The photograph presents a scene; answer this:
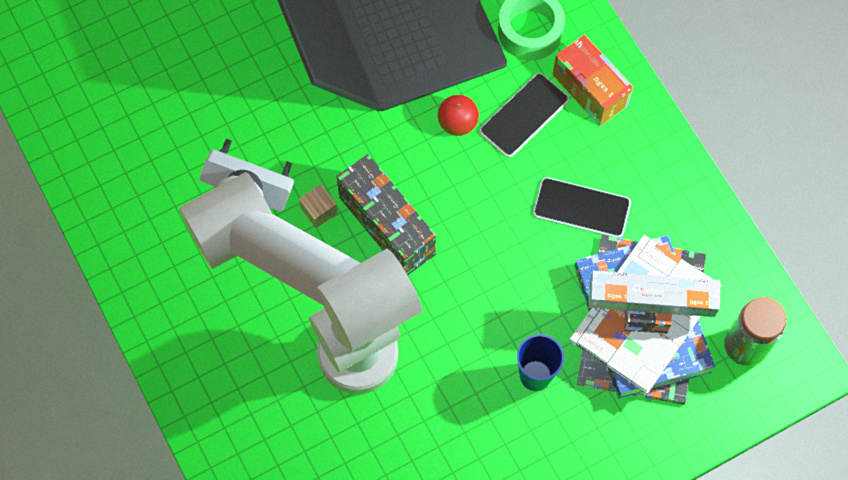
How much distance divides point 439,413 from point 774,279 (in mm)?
574

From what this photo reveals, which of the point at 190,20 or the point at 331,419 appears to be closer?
the point at 331,419

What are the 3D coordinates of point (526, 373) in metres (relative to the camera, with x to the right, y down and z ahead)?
(0.152, 0.198, 2.367)

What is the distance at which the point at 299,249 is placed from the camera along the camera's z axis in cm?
206.4

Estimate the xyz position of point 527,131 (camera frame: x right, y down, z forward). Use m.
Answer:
(0.169, -0.177, 2.609)

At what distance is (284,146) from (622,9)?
1.162 m

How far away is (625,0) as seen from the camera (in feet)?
11.497

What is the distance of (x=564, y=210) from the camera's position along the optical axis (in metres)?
2.562

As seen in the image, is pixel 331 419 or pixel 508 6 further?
pixel 508 6

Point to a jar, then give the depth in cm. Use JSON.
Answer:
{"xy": [755, 331], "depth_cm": 234.7}

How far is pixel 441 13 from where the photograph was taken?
2.679 metres

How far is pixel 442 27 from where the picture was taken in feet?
8.761

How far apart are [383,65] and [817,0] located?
1.288 m

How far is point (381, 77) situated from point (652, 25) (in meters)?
1.038

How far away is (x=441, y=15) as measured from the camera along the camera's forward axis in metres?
2.678

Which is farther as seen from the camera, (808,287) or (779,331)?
(808,287)

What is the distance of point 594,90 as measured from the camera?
256.3 centimetres

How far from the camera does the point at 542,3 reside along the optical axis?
2658mm
